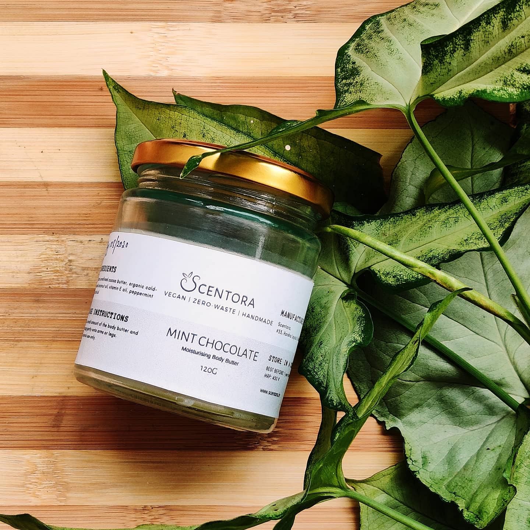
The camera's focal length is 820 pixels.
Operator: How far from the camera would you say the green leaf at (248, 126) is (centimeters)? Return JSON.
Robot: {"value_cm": 28.7}
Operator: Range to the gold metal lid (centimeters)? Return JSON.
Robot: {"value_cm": 25.2}
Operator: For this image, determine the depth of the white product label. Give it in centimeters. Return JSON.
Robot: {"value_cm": 25.4}
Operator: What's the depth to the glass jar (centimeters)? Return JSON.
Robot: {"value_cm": 25.4}
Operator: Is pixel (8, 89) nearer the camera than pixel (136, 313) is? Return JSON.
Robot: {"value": false}
